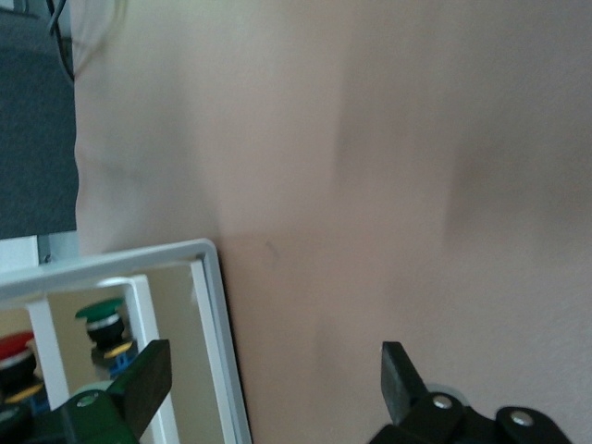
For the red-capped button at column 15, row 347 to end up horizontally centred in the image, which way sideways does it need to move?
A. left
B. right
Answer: B.
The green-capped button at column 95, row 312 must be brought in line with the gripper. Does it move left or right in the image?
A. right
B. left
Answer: A.
